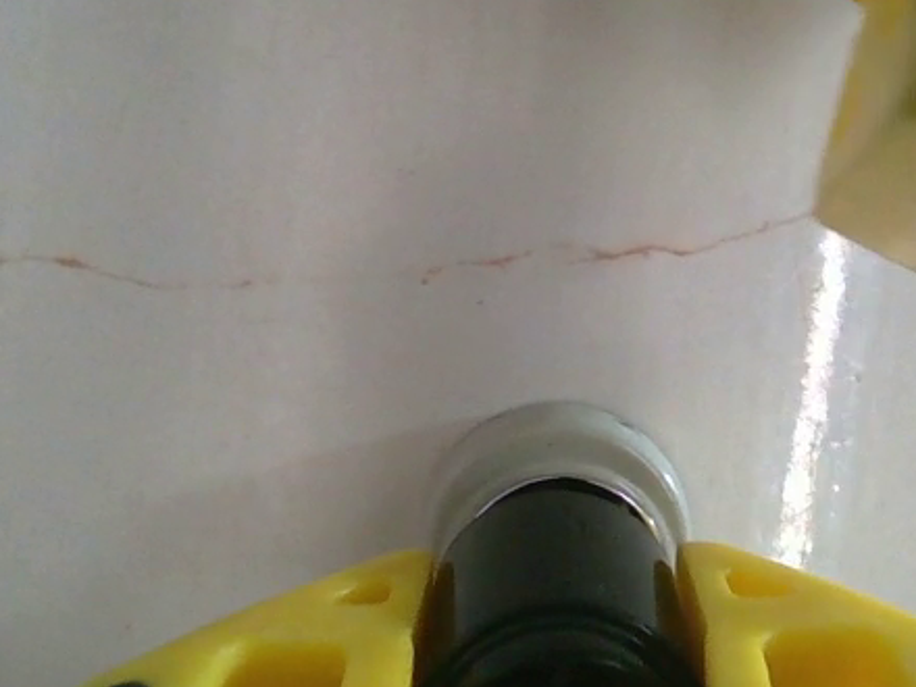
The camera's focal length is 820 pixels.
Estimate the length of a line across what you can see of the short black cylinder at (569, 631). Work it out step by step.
True size ~ 2.4 cm
Edge pixels: (423, 631), (683, 631)
Size in pixels = 683 - 423 = 260 px
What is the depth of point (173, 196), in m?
0.108
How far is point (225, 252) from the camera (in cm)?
11.0
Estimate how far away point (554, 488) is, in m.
0.093
